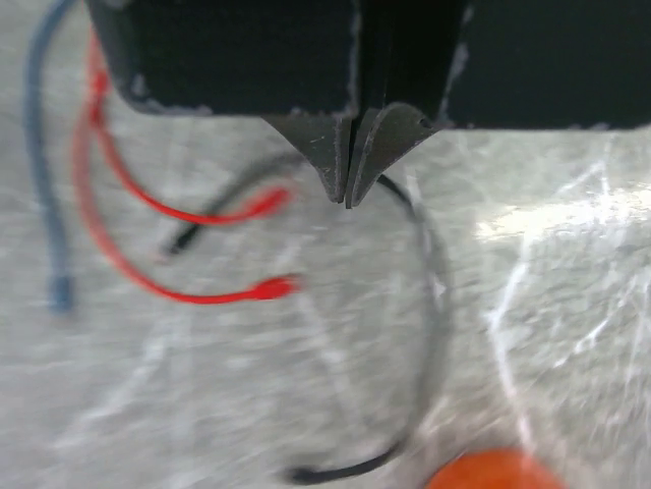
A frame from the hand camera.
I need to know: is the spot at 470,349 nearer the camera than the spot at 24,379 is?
yep

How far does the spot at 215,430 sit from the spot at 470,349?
0.208 m

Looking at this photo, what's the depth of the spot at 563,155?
0.238 m

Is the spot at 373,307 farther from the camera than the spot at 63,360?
nope

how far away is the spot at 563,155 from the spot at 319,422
0.243 m

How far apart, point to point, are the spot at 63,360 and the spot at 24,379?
0.053 m

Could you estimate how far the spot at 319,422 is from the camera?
0.292 m

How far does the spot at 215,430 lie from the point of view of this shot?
0.317 m

